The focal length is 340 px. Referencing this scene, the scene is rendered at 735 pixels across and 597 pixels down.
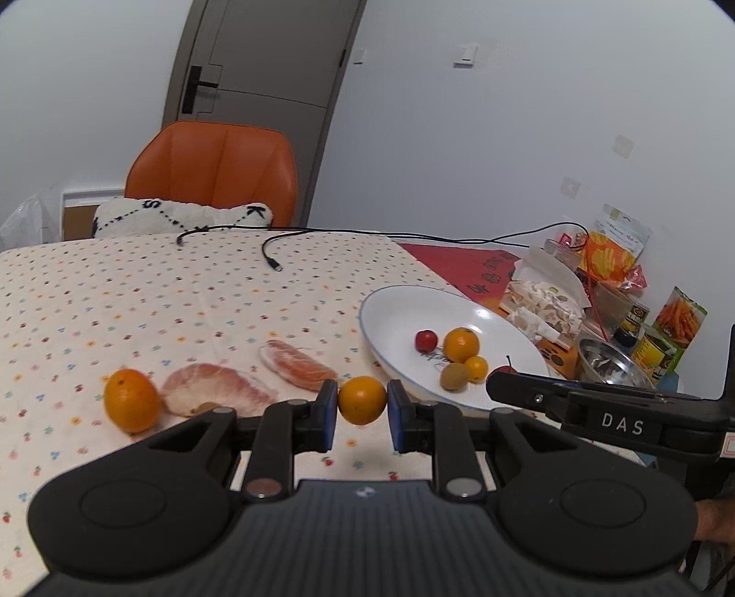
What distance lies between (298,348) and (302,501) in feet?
0.852

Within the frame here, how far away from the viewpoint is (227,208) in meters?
0.839

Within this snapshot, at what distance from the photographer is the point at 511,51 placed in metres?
0.805

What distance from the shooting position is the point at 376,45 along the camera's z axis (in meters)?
1.302

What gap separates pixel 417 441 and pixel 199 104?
168.6cm

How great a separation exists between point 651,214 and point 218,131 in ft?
3.781

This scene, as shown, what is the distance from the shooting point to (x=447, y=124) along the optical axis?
3.519 ft

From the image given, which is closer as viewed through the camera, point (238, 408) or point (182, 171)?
point (238, 408)

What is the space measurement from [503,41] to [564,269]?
0.923m

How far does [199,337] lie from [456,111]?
113.3 cm

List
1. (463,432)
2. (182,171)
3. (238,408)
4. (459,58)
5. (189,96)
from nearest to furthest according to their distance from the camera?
(463,432), (238,408), (182,171), (459,58), (189,96)

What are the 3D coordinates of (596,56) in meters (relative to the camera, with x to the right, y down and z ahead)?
(0.646, -0.706, 0.596)

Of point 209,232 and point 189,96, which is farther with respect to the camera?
point 189,96

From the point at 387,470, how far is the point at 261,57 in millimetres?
1745

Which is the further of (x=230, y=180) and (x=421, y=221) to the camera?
(x=421, y=221)

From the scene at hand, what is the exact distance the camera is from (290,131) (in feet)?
5.151

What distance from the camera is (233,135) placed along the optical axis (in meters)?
0.810

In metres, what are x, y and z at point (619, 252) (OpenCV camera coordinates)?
(0.606, -0.131, 0.651)

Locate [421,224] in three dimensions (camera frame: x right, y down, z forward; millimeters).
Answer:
(203, -308, 1237)

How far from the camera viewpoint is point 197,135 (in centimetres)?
76.5

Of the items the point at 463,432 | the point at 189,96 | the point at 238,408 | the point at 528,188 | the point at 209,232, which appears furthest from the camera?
the point at 189,96

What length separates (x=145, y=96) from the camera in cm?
107.0

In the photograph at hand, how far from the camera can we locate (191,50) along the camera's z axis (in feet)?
3.456
